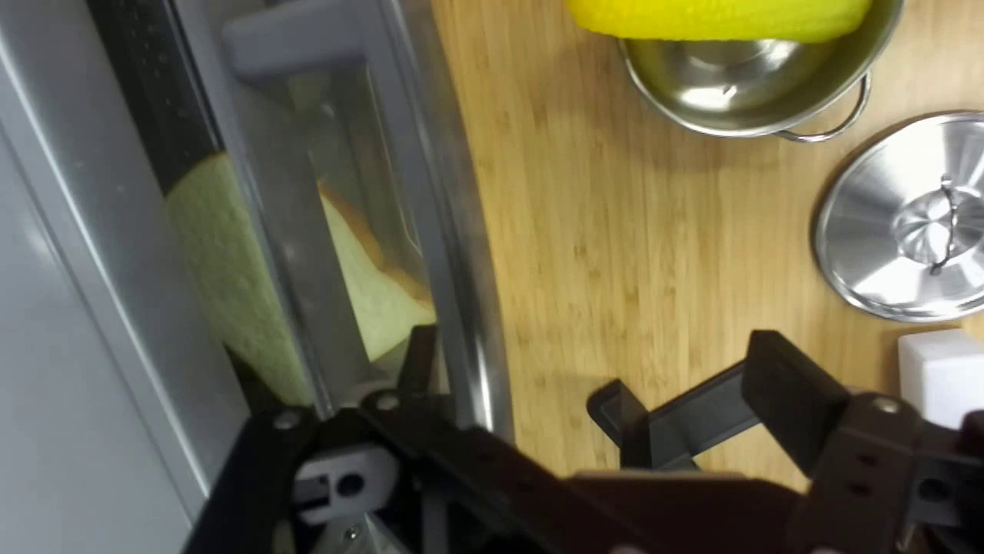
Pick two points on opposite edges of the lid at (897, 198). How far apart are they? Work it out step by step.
Physical size ≈ 11.2 cm
Edge pixels: (897, 128), (897, 320)
Size in the image = 320 − 128 = 192 px
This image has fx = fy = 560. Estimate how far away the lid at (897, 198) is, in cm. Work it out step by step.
Distance = focal length × physical size ÷ size in the image = 560 × 11.2 ÷ 192 = 32.7 cm
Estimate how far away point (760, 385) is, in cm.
15.2
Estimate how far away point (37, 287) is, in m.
0.155
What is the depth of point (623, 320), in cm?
38.0
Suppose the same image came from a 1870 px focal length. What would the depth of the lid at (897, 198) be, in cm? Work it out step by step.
Distance = focal length × physical size ÷ size in the image = 1870 × 11.2 ÷ 192 = 109.1 cm
